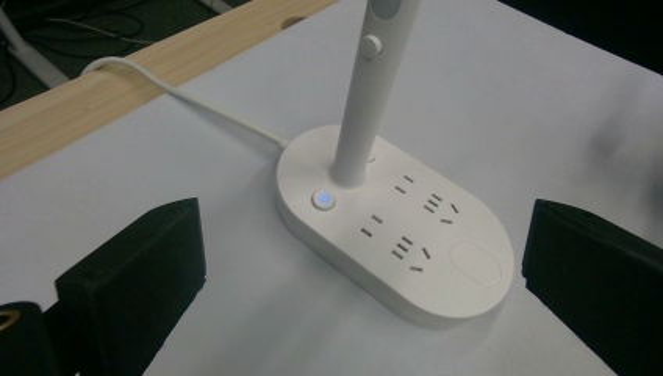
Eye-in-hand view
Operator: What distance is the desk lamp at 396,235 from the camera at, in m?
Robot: 0.223 meters
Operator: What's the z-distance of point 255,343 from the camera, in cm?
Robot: 20.5 centimeters
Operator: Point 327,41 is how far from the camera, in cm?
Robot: 37.9 centimeters
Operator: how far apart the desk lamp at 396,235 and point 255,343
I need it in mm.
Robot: 110 millimeters
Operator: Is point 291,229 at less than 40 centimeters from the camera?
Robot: yes
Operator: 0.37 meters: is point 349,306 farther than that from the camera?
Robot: no
